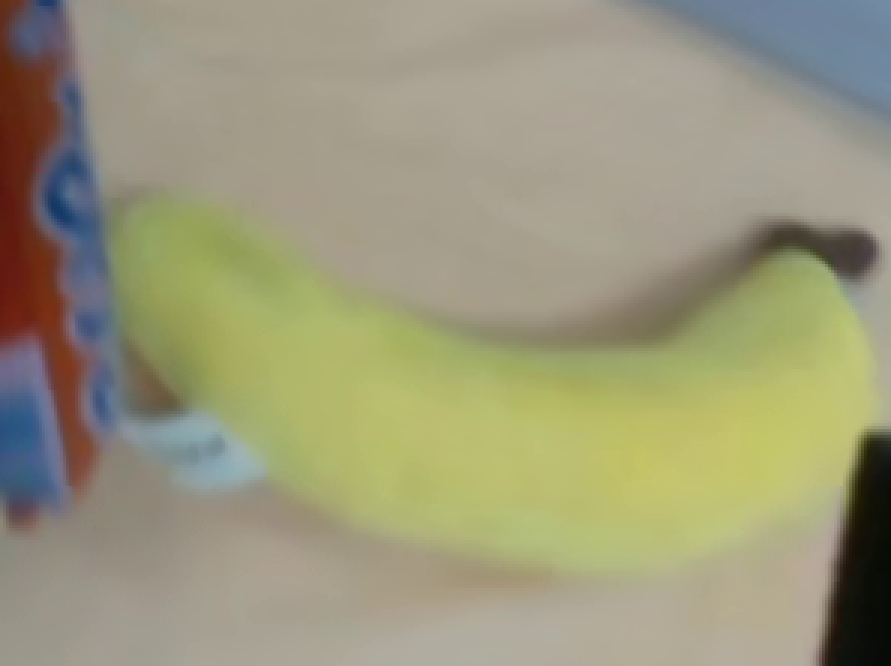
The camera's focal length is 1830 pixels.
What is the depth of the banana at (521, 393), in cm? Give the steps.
Physical size ≈ 15.0 cm
Endpoints: (153, 376), (875, 411)
Apparent size = √((875 - 153)² + (411 - 376)²) = 723 px
Distance from the camera = focal length · physical size / apparent size = 1830 · 15.0 / 723 = 38.0 cm
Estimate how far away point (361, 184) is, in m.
0.44
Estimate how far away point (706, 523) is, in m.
0.37
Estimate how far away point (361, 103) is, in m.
0.46
